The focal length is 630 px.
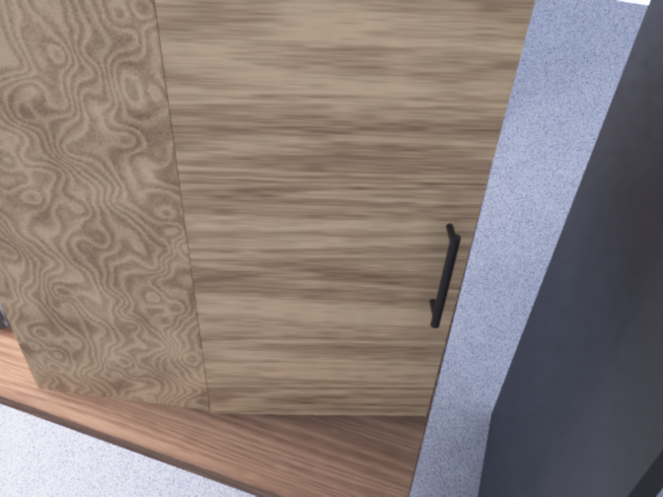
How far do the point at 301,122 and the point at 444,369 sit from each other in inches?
64.11

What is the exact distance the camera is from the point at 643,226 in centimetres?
78.4

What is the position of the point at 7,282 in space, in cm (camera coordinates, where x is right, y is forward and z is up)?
(-41.2, 79.4, -4.3)

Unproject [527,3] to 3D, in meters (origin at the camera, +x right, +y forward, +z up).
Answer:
(0.164, 0.537, 0.206)

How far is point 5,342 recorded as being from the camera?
101.1cm

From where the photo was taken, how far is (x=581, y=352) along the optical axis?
0.944 metres

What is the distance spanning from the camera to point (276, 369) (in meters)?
0.863

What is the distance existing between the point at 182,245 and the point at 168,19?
0.873ft

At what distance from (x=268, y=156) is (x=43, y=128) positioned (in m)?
0.229

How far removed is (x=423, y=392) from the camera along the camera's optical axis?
2.976ft

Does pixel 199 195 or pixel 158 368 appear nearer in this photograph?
pixel 199 195

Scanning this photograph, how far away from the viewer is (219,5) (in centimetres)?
53.0

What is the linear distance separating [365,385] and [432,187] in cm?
34.7

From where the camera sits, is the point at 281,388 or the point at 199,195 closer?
the point at 199,195

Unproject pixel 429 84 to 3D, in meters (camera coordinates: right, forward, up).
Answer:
(0.090, 0.584, 0.151)

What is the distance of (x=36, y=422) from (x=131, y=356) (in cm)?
122.7

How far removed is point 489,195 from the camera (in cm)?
282.4

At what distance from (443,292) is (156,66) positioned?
1.266 ft

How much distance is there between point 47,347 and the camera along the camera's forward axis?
34.52 inches

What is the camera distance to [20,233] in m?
0.733
